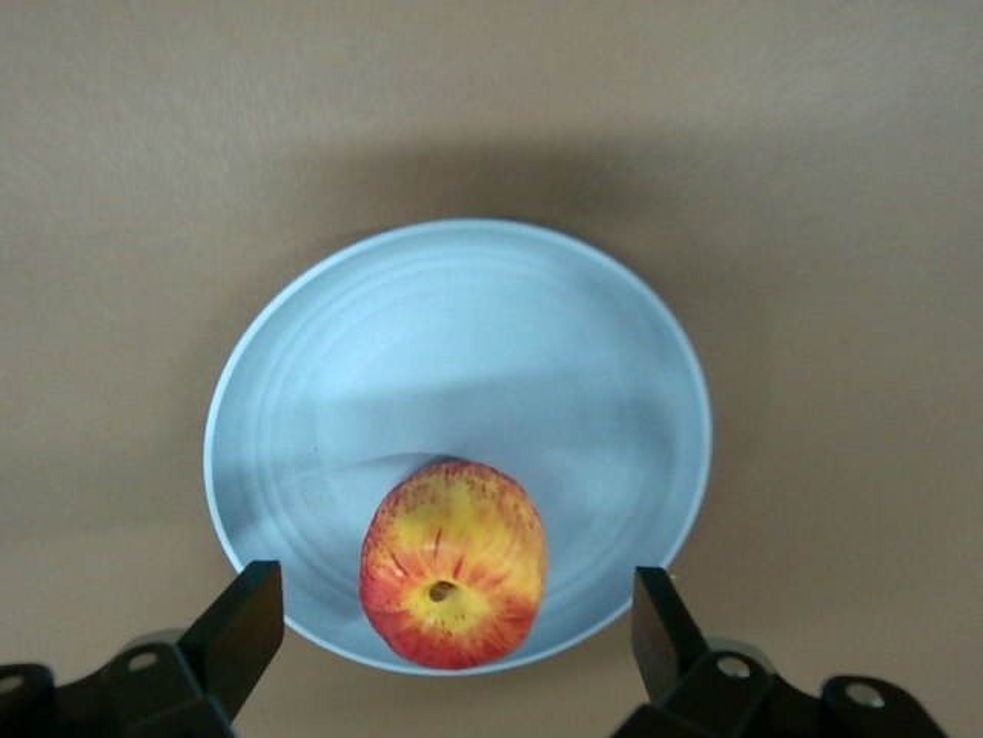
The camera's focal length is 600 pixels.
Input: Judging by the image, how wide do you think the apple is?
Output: Probably around 6.8 centimeters.
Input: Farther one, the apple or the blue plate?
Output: The blue plate, I'd say.
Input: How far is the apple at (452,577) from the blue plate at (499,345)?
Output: approx 9.1 centimeters
